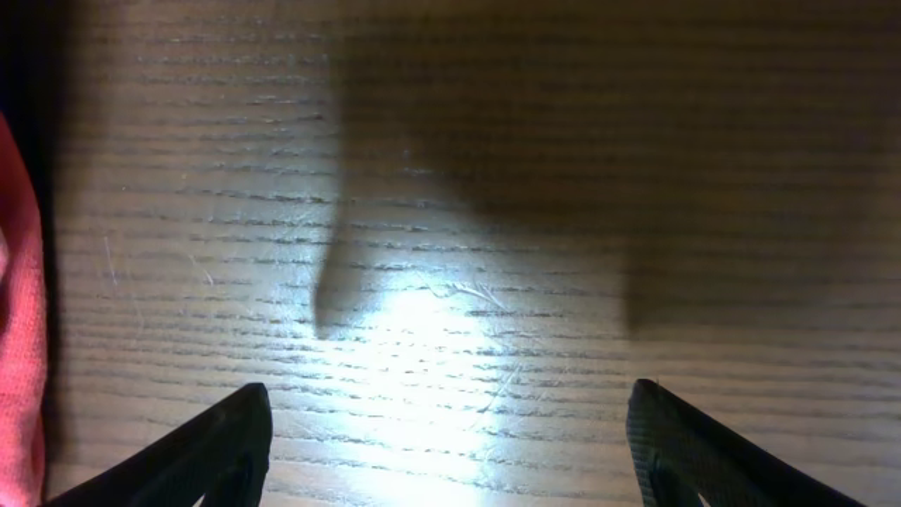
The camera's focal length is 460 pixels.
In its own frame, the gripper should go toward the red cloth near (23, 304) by 4.2 inches left and 0.5 inches up.
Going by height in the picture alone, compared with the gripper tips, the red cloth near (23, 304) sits higher.
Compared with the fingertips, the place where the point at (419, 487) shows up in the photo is lower.
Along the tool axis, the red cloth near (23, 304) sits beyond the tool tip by 1.0 inches.
